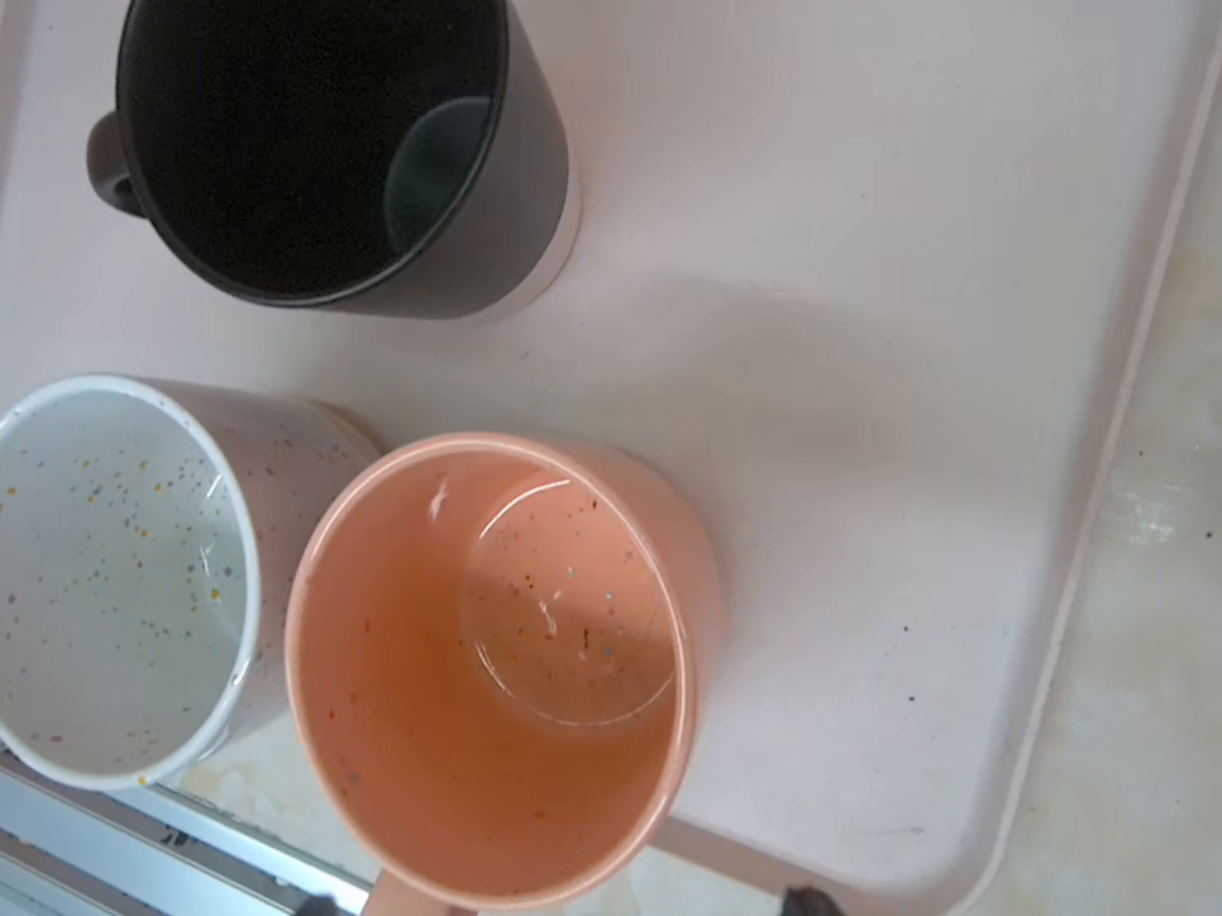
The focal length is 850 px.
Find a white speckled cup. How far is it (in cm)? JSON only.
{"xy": [138, 504], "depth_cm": 26.3}
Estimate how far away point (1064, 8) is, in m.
0.23
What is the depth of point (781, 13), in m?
0.24
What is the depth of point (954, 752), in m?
0.23
